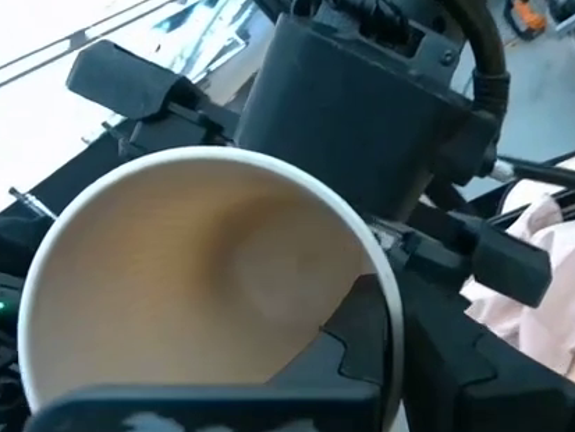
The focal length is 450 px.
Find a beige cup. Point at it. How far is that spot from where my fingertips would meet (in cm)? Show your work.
Where the fingertips would meet: pixel (386, 291), depth ~ 10.9 cm
Beige cup: pixel (203, 258), depth ~ 14.2 cm
Ahead = object depth - fingertip depth = 14.2 - 10.9 = 3.3 cm
Right of the fingertips ~ -5.4 cm
Down from the fingertips ~ -0.5 cm
Distance = sqrt(ahead**2 + right**2 + down**2) = sqrt(3.3**2 + (-5.4)**2 + (-0.5)**2) = 6.3 cm
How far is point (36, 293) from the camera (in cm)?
9.9
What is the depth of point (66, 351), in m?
0.107
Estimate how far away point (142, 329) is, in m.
0.126
